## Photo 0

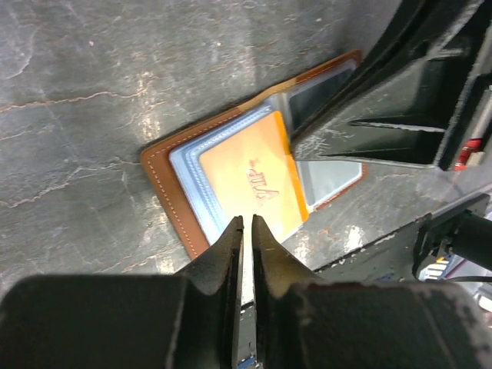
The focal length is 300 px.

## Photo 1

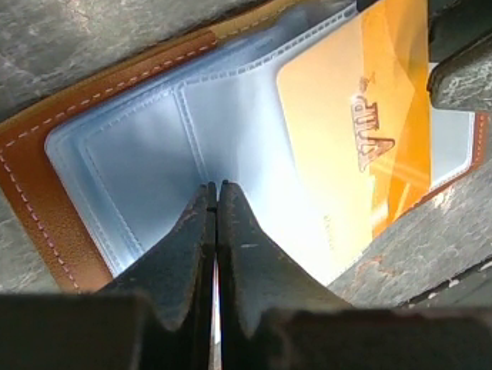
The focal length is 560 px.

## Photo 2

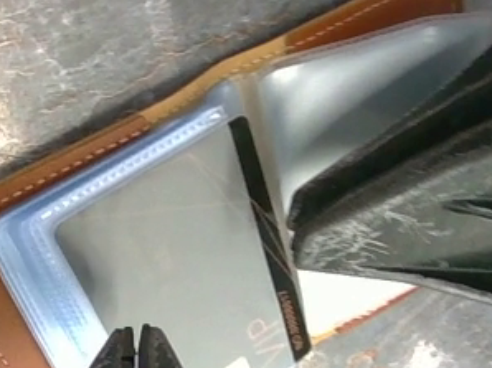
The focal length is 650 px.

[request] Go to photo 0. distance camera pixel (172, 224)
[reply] 6.7 inches
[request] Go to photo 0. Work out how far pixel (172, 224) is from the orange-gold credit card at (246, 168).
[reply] 2.1 inches
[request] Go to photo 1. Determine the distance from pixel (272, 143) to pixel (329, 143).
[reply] 0.8 inches
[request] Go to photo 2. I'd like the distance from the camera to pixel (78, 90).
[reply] 5.7 inches
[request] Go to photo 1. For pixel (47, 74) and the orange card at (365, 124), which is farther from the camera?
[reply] The orange card at (365, 124)
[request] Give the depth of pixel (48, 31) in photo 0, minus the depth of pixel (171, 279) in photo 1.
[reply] 1.0 inches
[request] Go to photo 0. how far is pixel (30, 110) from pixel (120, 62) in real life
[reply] 1.6 inches
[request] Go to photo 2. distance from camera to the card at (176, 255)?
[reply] 6.4 inches
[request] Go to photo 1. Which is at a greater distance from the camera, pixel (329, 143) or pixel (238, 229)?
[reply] Pixel (329, 143)
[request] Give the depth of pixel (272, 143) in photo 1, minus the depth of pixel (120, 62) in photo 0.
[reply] 0.9 inches
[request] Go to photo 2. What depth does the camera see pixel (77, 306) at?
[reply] 5.9 inches
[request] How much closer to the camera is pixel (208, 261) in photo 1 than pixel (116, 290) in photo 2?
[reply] 2.4 inches
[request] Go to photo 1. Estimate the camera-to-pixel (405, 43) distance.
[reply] 6.2 inches
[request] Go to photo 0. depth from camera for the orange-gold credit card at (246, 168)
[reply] 6.8 inches
